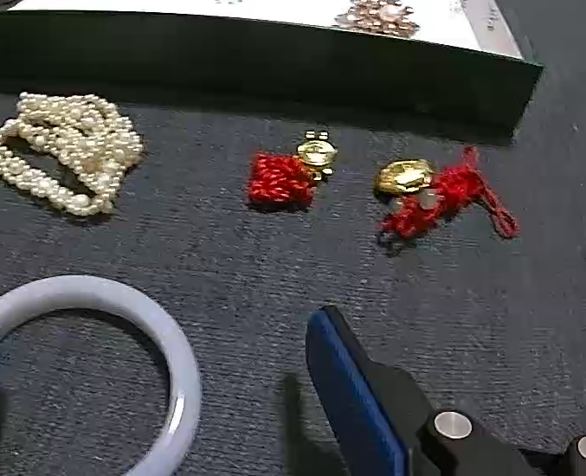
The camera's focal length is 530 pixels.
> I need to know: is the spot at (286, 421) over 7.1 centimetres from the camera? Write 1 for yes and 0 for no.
1
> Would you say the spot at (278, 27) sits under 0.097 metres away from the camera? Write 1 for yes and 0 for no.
0
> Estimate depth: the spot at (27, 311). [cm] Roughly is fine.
14 centimetres
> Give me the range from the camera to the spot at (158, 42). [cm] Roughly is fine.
18 centimetres
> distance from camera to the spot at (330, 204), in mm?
177 millimetres
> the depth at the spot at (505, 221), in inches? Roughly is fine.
7 inches
